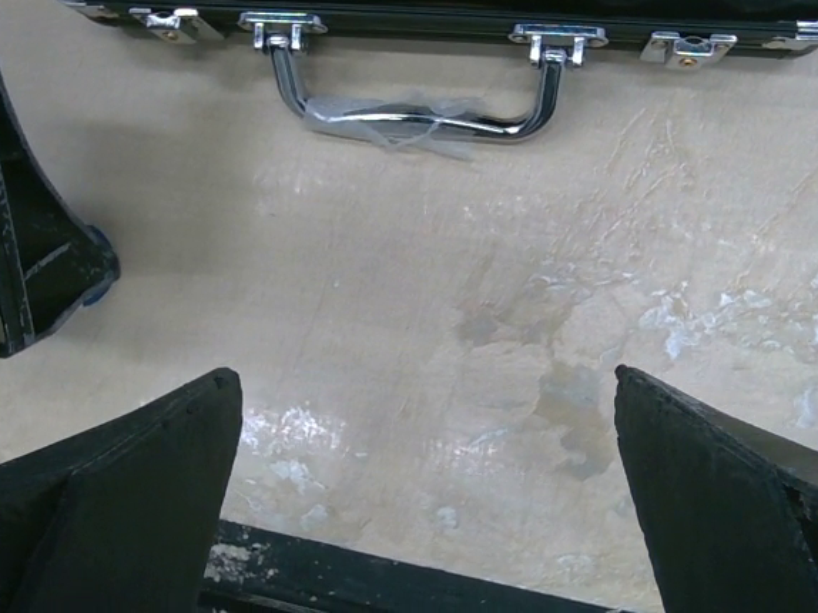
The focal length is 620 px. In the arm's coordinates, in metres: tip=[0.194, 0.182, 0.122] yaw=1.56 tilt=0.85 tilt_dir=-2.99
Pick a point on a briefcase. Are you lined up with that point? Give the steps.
Briefcase: pixel (418, 13)
Spot straight below the gripper: (476, 348)
Gap right in the image ≈ -0.016 m
Gap up in the image ≈ 0.123 m
Image right, in the arm's axes = (cos(yaw), sin(yaw)) = (cos(1.56), sin(1.56)) = (0.011, 1.000)
Image up, in the arm's axes = (-sin(yaw), cos(yaw)) = (-1.000, 0.011)
Move = gap right * image right + gap up * image up = -0.016 * (0.011, 1.000) + 0.123 * (-1.000, 0.011) = (-0.123, -0.015) m
New position = tip + move = (0.194, 0.182) + (-0.123, -0.015) = (0.071, 0.167) m
Distance to move = sqrt((-0.123)^2 + (-0.015)^2) = 0.124 m
Lined up (within 0.02 m)? 0.124 >= 0.02, so no
